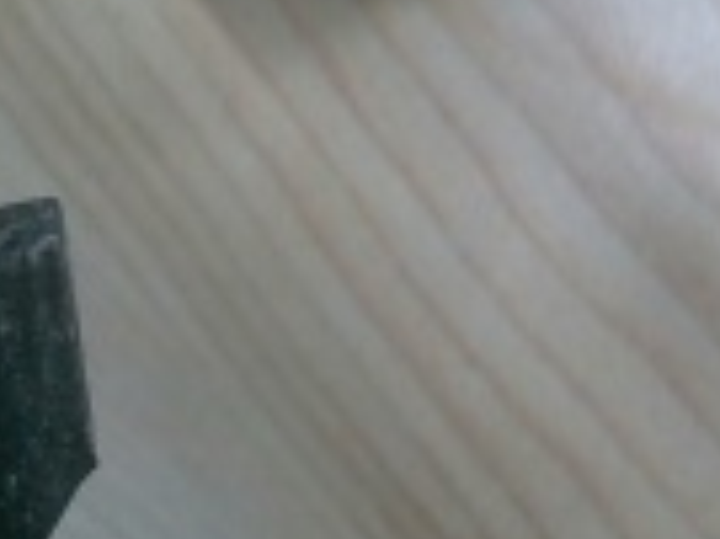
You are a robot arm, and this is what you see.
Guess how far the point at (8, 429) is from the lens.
86 mm
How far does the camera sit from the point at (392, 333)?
163 mm
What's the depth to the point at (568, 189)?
158 mm
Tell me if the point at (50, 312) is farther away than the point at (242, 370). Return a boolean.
false
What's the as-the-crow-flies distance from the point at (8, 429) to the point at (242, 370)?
79 mm
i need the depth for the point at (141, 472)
168 mm
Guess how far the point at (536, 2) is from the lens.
156 mm
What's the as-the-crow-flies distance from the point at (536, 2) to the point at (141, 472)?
84 mm
